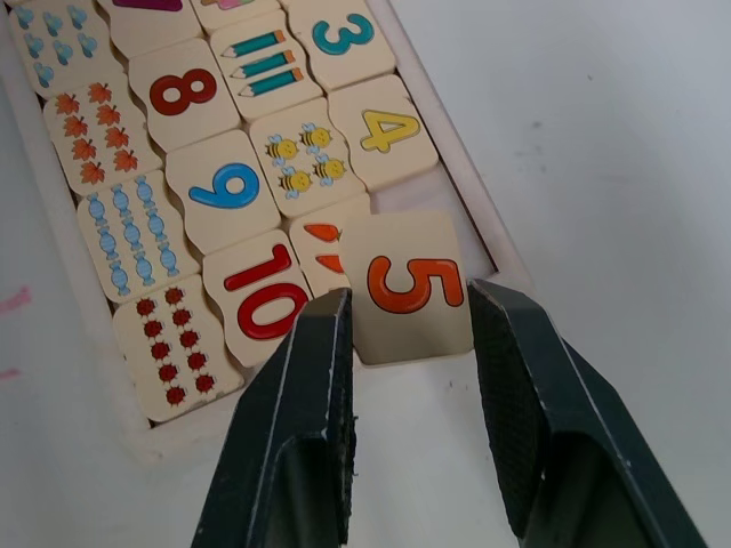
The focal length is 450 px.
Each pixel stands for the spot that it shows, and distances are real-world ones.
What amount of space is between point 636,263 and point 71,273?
188mm

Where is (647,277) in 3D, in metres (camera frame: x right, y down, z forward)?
(0.100, 0.003, 0.151)

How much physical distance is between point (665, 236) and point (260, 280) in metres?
0.141

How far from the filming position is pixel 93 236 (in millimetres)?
137

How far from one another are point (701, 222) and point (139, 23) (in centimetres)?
21.0

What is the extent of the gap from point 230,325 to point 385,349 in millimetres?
55

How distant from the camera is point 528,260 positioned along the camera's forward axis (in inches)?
5.87

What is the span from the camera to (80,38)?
0.148 meters

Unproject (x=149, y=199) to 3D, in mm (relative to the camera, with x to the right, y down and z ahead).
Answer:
(-67, -22, 139)

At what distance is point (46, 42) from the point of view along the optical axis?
147 millimetres

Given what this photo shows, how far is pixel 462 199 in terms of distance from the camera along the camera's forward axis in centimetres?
15.0

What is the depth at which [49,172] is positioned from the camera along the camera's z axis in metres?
0.141

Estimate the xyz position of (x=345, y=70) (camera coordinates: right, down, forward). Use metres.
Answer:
(-0.005, -0.068, 0.151)

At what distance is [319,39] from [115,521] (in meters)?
0.166

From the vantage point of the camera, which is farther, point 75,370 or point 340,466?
point 75,370

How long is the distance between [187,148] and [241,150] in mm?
17

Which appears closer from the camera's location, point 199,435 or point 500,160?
point 199,435

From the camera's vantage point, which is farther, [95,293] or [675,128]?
[675,128]

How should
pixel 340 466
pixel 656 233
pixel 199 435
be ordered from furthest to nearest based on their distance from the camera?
pixel 656 233 > pixel 199 435 > pixel 340 466

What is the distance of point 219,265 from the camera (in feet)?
0.448

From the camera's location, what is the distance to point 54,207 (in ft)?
0.458

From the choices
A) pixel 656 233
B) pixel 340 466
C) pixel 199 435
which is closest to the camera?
pixel 340 466

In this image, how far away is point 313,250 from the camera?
13.9 cm
